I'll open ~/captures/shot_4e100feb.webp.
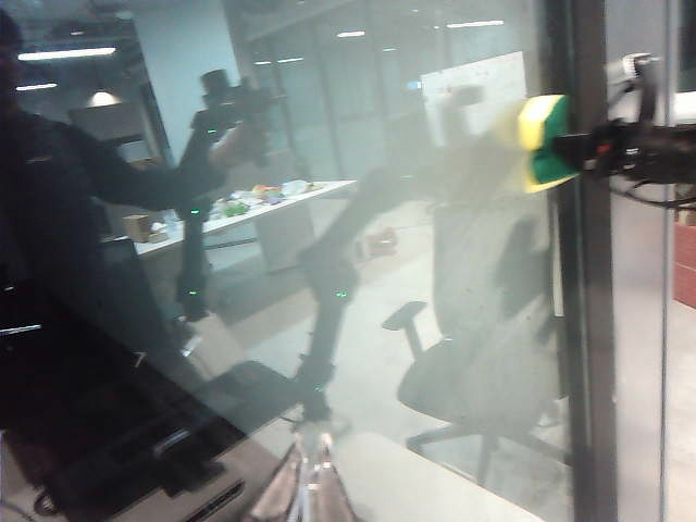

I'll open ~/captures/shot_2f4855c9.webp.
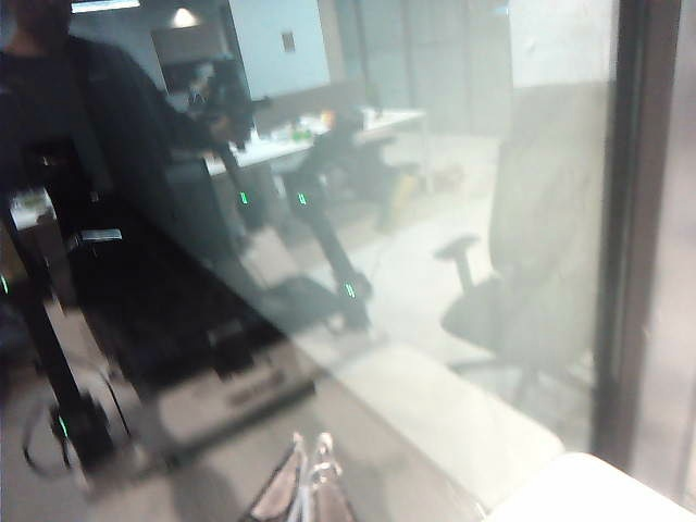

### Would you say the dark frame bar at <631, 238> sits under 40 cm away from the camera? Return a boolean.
false

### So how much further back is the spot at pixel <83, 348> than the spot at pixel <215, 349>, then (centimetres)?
19.8 cm.

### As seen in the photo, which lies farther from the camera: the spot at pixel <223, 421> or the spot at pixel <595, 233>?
The spot at pixel <223, 421>, by depth.

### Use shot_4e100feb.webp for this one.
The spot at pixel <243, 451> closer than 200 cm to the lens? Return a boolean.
true

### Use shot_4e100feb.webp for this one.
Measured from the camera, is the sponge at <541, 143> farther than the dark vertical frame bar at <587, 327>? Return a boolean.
false

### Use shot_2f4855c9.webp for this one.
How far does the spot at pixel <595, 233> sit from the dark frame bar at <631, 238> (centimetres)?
I get 5.0 cm.

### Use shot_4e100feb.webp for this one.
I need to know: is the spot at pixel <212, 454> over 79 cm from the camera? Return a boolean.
true

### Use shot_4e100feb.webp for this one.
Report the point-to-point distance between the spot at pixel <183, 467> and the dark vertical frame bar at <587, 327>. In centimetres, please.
That's roughly 83.1 cm.

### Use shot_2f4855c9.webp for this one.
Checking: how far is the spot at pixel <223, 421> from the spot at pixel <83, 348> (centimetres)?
Roughly 54.5 cm.

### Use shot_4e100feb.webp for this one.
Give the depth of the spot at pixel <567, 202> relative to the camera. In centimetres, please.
Looks like 72.4 cm.

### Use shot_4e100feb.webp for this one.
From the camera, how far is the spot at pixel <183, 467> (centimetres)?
I'd say 103.1 cm.

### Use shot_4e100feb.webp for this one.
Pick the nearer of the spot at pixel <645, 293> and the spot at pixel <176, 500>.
The spot at pixel <645, 293> is closer.

